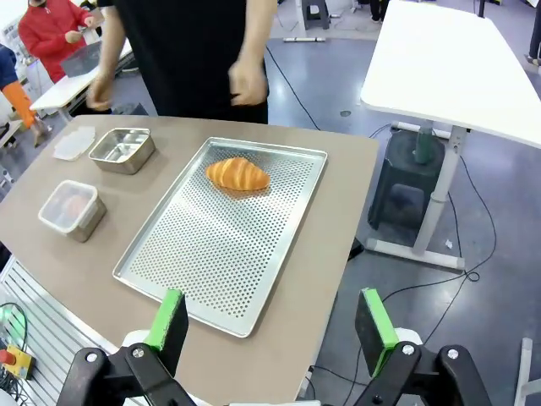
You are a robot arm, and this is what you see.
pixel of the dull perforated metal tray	(x=221, y=255)
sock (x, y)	Not found
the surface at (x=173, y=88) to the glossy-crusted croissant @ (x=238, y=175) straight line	47 centimeters
